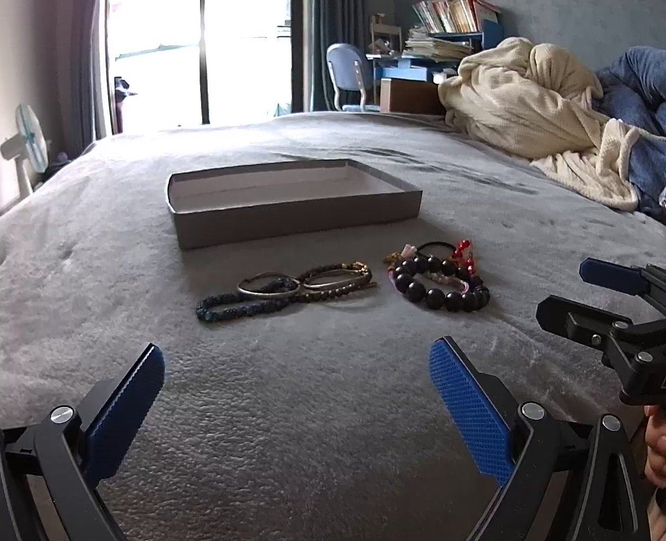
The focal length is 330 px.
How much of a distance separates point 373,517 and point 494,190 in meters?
0.612

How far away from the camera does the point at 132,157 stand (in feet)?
2.164

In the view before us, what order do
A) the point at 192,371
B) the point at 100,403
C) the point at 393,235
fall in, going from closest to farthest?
the point at 100,403 → the point at 192,371 → the point at 393,235

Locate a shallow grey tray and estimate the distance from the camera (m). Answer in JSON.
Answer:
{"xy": [297, 223], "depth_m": 0.330}

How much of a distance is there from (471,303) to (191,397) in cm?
19.7

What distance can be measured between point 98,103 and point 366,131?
2.204 meters

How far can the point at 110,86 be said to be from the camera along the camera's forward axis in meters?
1.958

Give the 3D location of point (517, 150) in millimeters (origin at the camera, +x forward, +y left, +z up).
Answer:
(969, -665, 407)

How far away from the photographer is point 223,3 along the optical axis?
1983 mm

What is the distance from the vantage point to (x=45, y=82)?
1.381 m

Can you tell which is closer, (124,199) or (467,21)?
(124,199)

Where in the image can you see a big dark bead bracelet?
[441, 292]

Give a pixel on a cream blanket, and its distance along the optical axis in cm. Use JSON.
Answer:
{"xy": [536, 114], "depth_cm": 83.9}

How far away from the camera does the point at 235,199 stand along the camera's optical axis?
1.406 ft

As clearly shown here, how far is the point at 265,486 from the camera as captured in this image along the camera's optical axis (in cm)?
11.4

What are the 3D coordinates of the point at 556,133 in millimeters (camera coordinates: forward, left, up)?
(817, -746, 424)

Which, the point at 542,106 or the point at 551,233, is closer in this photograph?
the point at 551,233

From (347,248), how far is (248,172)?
0.237 meters

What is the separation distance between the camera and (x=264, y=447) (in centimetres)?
12.9

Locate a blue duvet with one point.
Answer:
[664,114]

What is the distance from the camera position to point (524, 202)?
53.4cm
